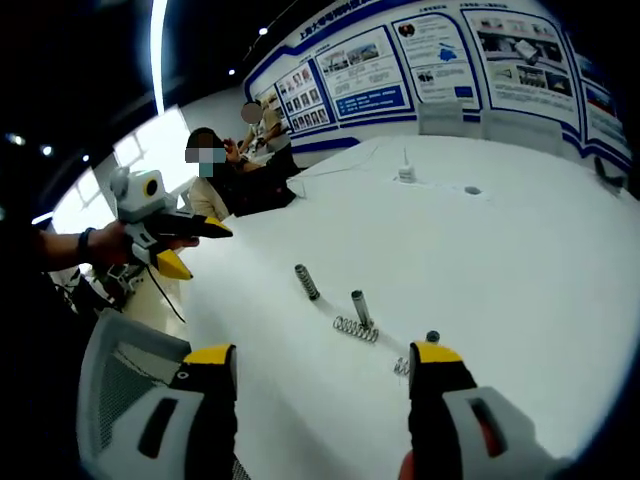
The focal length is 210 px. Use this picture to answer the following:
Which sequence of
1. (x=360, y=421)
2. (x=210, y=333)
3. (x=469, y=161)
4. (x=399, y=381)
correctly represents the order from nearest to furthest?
1. (x=360, y=421)
2. (x=399, y=381)
3. (x=210, y=333)
4. (x=469, y=161)

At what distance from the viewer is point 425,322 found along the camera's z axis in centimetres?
20.2

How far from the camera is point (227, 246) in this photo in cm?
52.2

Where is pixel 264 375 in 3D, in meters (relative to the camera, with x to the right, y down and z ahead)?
(-0.070, 0.150, 0.208)

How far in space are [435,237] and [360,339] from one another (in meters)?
0.20

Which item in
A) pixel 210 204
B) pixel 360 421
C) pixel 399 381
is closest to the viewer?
pixel 360 421

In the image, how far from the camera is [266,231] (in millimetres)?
509

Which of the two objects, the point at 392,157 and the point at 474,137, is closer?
the point at 392,157

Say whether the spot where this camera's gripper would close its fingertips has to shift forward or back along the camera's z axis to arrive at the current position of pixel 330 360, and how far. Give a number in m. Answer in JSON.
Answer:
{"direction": "forward", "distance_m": 0.080}

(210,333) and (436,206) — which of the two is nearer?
(210,333)

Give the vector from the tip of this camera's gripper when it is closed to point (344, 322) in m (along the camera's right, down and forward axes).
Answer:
(0.021, 0.027, 0.113)

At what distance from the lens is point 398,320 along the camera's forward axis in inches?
8.55

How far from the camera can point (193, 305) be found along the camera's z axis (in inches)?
14.26

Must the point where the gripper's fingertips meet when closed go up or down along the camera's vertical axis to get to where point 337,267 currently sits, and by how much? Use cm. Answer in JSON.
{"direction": "up", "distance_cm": 3.2}

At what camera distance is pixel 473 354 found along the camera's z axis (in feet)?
0.49

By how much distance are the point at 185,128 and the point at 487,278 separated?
15.846ft

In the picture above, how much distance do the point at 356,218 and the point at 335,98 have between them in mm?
2694

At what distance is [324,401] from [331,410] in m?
0.01

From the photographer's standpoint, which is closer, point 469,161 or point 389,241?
point 389,241

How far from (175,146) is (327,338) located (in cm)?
460.8

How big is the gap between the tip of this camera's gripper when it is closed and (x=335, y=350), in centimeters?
10.2

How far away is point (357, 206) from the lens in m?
0.46

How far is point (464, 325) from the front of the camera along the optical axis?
0.18 m

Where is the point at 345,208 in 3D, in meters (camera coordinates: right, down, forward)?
(0.050, -0.089, 0.470)

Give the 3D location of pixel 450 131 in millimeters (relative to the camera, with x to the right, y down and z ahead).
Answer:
(1099, -1008, 1373)

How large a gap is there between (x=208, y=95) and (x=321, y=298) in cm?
505.8

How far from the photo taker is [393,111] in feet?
6.24
